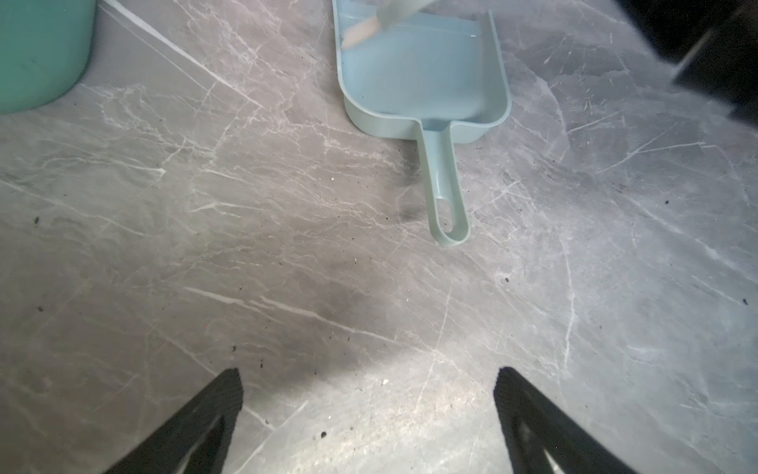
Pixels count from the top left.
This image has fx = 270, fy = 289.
Operator: Required end-effector translation to the pale blue dustpan at 422,78, in centimeters? Use a full sentence.
Robot: It needs 4.4 cm to the right, 9.5 cm up and 17.1 cm forward.
